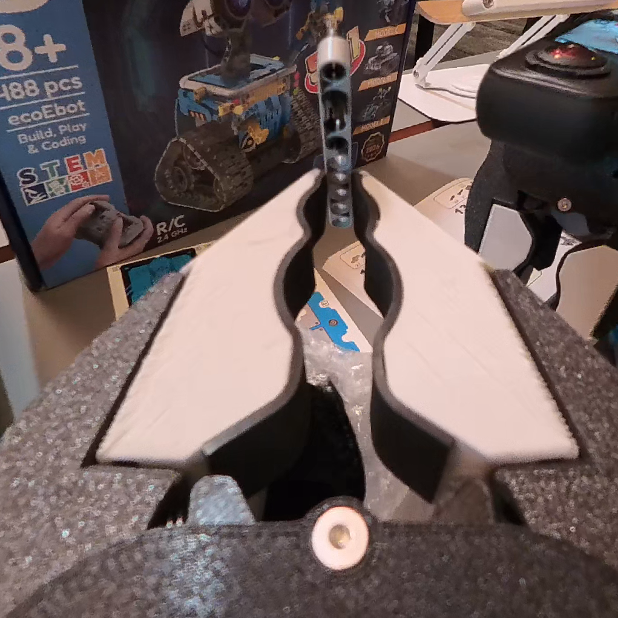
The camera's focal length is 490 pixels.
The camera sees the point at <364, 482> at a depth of 8 in.
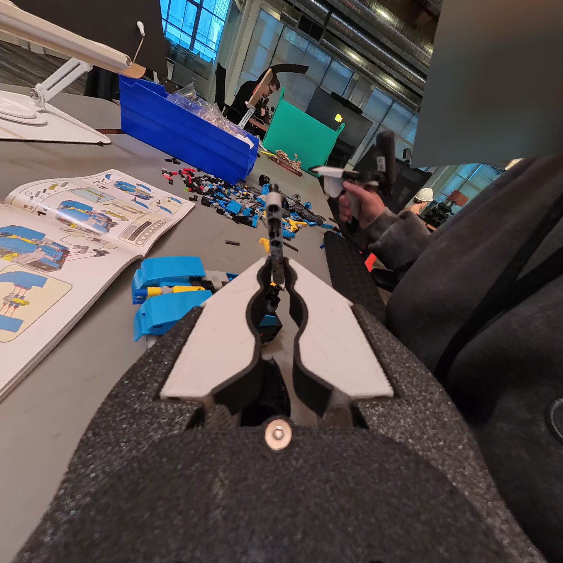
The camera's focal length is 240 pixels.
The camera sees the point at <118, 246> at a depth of 9 in.
